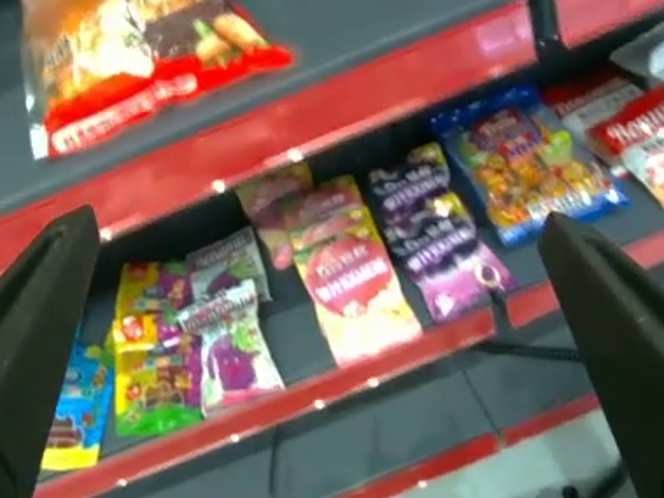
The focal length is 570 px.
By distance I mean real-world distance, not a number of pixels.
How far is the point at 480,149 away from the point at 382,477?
0.580 m

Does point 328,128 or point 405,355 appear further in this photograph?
point 405,355

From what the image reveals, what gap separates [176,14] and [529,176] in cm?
54.9

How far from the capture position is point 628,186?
0.777m

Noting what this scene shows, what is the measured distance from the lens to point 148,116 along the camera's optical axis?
0.383 meters

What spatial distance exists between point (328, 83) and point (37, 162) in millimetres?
209

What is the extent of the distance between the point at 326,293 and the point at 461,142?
288mm

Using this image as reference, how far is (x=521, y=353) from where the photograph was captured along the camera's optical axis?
1.092 metres

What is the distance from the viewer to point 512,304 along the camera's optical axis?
2.391 ft

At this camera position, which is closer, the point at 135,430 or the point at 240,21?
the point at 240,21

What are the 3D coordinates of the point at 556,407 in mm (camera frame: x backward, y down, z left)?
(-1038, 276, -386)

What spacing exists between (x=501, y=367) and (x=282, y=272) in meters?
0.508

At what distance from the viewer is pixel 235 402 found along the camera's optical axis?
701 millimetres

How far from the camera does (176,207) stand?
386mm

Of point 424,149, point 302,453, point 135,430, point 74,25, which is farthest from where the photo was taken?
point 302,453

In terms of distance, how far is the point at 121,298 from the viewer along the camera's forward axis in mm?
794

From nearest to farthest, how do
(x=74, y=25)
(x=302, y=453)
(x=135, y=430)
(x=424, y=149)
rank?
(x=74, y=25) < (x=135, y=430) < (x=424, y=149) < (x=302, y=453)

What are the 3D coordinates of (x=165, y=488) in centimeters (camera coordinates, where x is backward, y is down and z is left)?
(-103.5, 44.2, 30.8)

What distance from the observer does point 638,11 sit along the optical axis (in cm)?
40.7

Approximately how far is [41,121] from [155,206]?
0.103 m

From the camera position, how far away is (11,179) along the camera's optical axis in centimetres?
38.2

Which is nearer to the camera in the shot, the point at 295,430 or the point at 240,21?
the point at 240,21

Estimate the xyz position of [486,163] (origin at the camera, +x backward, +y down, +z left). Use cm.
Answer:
(-79.6, -11.3, -20.4)
